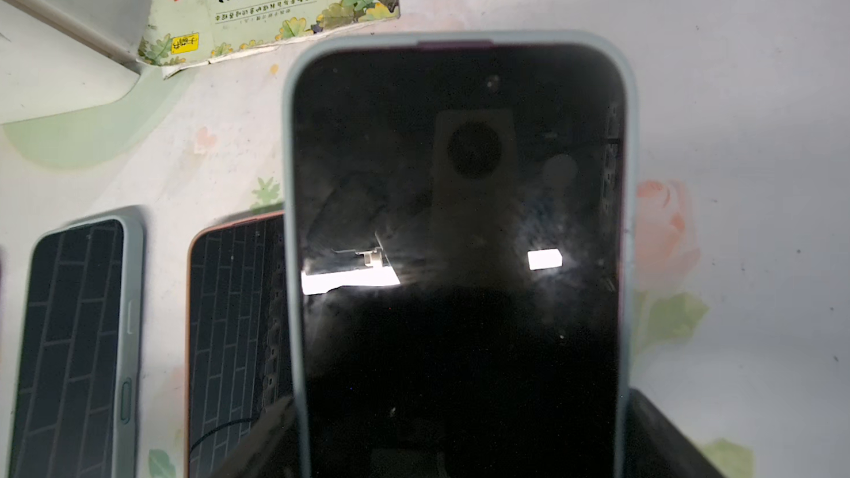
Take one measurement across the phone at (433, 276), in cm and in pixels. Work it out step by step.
Real span ≈ 7.0 cm
Edge pixels: (287, 276), (629, 276)
Apparent span = 629 - 287 = 342 px
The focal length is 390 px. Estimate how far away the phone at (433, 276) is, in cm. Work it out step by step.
Depth = focal length · real span / apparent span = 390 · 7.0 / 342 = 8.0 cm
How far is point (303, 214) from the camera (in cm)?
8.1
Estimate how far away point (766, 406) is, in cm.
15.7
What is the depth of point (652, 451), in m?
0.07
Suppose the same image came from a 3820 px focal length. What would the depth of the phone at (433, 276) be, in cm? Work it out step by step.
Depth = focal length · real span / apparent span = 3820 · 7.0 / 342 = 78.2 cm
